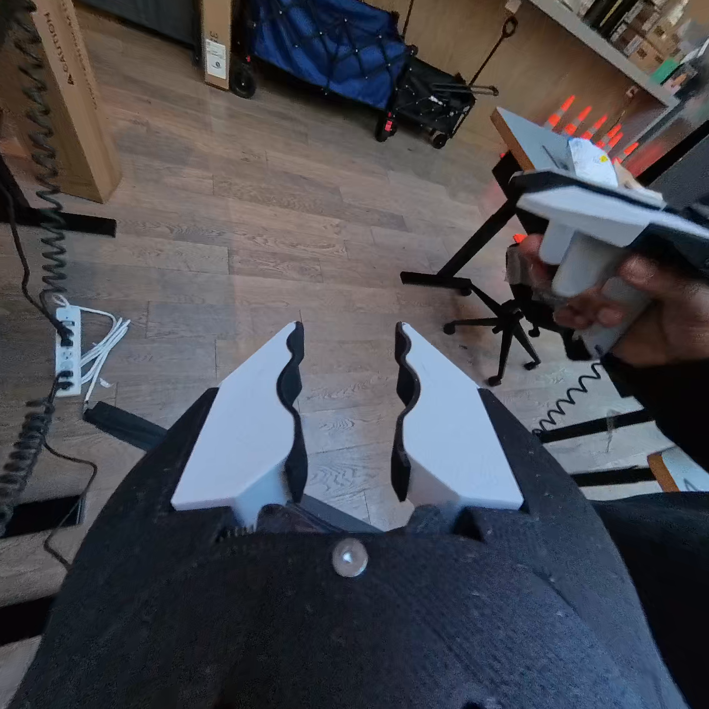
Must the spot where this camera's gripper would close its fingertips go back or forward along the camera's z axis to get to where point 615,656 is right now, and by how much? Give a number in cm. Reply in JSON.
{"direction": "back", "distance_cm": 11.0}

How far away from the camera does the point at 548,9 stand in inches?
83.88

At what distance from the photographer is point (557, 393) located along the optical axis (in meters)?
1.886

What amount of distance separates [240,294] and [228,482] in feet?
4.528

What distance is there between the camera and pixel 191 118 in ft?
5.531

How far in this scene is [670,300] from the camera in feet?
0.609

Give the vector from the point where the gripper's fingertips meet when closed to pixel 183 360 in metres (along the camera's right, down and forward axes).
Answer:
(-0.639, 0.037, 0.960)

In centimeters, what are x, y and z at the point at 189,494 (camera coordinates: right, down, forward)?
(-3.5, 3.0, 6.3)

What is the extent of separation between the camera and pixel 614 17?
2.574 meters

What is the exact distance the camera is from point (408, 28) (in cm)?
227.4

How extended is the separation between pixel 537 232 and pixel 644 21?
3465 millimetres

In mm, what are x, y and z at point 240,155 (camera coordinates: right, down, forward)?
(-658, -1148, 1718)

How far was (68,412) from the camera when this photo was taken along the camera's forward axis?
0.914 m

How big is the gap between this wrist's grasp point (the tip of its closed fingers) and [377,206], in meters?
2.116

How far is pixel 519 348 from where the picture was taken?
6.383 ft

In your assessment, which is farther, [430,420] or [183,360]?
[183,360]

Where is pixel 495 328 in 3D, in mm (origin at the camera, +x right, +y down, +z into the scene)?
(851, -159, 1797)

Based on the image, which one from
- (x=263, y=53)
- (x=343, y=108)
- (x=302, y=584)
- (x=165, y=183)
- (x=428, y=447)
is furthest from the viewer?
(x=343, y=108)

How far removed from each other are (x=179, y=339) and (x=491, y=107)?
3.597 metres

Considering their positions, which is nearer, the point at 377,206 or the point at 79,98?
the point at 79,98

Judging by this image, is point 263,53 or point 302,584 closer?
point 302,584

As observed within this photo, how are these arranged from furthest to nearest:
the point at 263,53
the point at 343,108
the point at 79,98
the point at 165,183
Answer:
the point at 343,108 > the point at 263,53 > the point at 165,183 > the point at 79,98

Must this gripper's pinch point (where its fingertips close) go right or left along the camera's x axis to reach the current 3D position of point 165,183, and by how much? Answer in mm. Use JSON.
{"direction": "left", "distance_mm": 904}

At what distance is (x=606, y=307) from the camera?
215 millimetres

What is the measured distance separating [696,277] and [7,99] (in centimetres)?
166.4

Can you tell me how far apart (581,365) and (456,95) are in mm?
2357

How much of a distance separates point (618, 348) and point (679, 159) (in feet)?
15.346
